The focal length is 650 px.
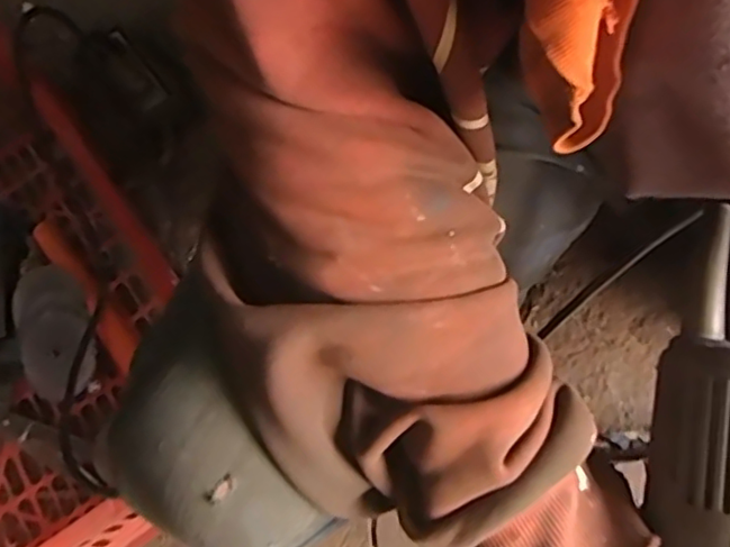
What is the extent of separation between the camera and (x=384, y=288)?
238 millimetres

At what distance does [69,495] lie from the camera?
21.18 inches

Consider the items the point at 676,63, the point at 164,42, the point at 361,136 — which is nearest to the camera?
the point at 676,63

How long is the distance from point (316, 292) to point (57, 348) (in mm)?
417

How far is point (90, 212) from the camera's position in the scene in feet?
2.032

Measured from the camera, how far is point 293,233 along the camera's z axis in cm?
23.8

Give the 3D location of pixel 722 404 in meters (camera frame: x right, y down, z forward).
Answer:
(0.135, 0.050, 0.252)

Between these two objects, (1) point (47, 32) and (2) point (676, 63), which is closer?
(2) point (676, 63)

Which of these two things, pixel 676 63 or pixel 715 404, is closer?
pixel 676 63

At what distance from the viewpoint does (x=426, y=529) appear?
25.1cm

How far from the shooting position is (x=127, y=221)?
0.622m

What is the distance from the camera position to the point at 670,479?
0.858 feet

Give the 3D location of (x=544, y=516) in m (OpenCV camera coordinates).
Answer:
(0.069, 0.093, 0.253)

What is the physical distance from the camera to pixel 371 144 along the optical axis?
0.226 meters

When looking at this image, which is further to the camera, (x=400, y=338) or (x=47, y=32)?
(x=47, y=32)

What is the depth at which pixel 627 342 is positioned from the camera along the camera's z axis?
58.9 cm

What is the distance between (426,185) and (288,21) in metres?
0.076

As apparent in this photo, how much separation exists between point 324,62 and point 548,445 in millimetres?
164

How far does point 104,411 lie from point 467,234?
1.422 feet

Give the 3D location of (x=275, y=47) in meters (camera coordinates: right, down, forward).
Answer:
(-0.028, -0.070, 0.200)

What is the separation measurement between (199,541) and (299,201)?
0.138 m

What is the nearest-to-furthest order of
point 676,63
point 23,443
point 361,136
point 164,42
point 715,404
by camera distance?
1. point 676,63
2. point 361,136
3. point 715,404
4. point 23,443
5. point 164,42

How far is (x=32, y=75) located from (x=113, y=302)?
212 millimetres
